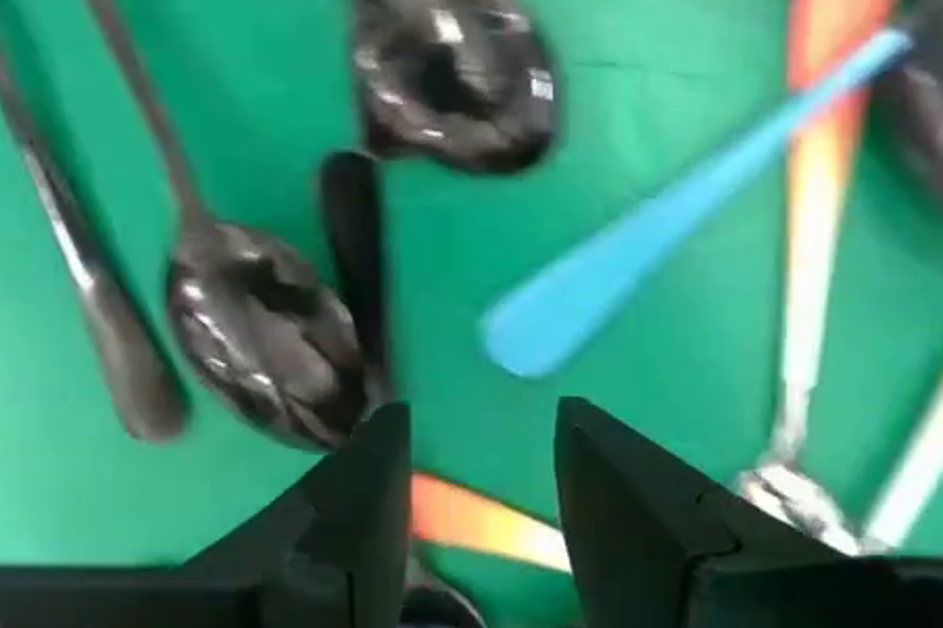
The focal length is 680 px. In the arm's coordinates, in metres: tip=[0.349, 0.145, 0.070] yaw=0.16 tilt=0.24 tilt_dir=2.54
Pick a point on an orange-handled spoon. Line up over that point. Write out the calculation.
Orange-handled spoon: pixel (470, 526)
Spot straight below the gripper: (498, 335)
Gap right in the picture: about -0.007 m
Gap up in the picture: about -0.057 m
Picture right, in the arm's axes = (cos(yaw), sin(yaw)) = (cos(0.16), sin(0.16)) = (0.987, 0.159)
Picture up, in the arm's axes = (-sin(yaw), cos(yaw)) = (-0.159, 0.987)
Move = gap right * picture right + gap up * picture up = -0.007 * (0.987, 0.159) + (-0.057) * (-0.159, 0.987) = (0.002, -0.057) m
New position = tip + move = (0.349, 0.145) + (0.002, -0.057) = (0.351, 0.088) m
Length of the move = sqrt(0.002^2 + (-0.057)^2) = 0.057 m
Already lined up (within 0.02 m)? 0.057 >= 0.02, so no
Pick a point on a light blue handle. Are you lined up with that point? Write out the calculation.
Light blue handle: pixel (685, 201)
Spot straight below the gripper: (498, 335)
Gap right in the picture: about 0.043 m
Gap up in the picture: about 0.036 m
Picture right, in the arm's axes = (cos(yaw), sin(yaw)) = (cos(0.16), sin(0.16)) = (0.987, 0.159)
Picture up, in the arm's axes = (-sin(yaw), cos(yaw)) = (-0.159, 0.987)
Move = gap right * picture right + gap up * picture up = 0.043 * (0.987, 0.159) + 0.036 * (-0.159, 0.987) = (0.037, 0.042) m
New position = tip + move = (0.349, 0.145) + (0.037, 0.042) = (0.386, 0.187) m
Length of the move = sqrt(0.037^2 + 0.042^2) = 0.056 m
Lined up (within 0.02 m)? 0.056 >= 0.02, so no
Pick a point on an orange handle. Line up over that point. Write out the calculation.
Orange handle: pixel (823, 63)
Spot straight below the gripper: (498, 335)
Gap right in the picture: about 0.069 m
Gap up in the picture: about 0.066 m
Picture right, in the arm's axes = (cos(yaw), sin(yaw)) = (cos(0.16), sin(0.16)) = (0.987, 0.159)
Picture up, in the arm's axes = (-sin(yaw), cos(yaw)) = (-0.159, 0.987)
Move = gap right * picture right + gap up * picture up = 0.069 * (0.987, 0.159) + 0.066 * (-0.159, 0.987) = (0.058, 0.076) m
New position = tip + move = (0.349, 0.145) + (0.058, 0.076) = (0.407, 0.221) m
Length of the move = sqrt(0.058^2 + 0.076^2) = 0.096 m
Already lined up (within 0.02 m)? 0.096 >= 0.02, so no
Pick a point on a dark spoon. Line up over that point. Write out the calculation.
Dark spoon: pixel (263, 334)
Spot straight below the gripper: (498, 335)
Gap right in the picture: about -0.059 m
Gap up in the picture: about 0.001 m
Picture right, in the arm's axes = (cos(yaw), sin(yaw)) = (cos(0.16), sin(0.16)) = (0.987, 0.159)
Picture up, in the arm's axes = (-sin(yaw), cos(yaw)) = (-0.159, 0.987)
Move = gap right * picture right + gap up * picture up = -0.059 * (0.987, 0.159) + 0.001 * (-0.159, 0.987) = (-0.058, -0.008) m
New position = tip + move = (0.349, 0.145) + (-0.058, -0.008) = (0.291, 0.137) m
Length of the move = sqrt((-0.058)^2 + (-0.008)^2) = 0.059 m
Already lined up (within 0.02 m)? 0.059 >= 0.02, so no
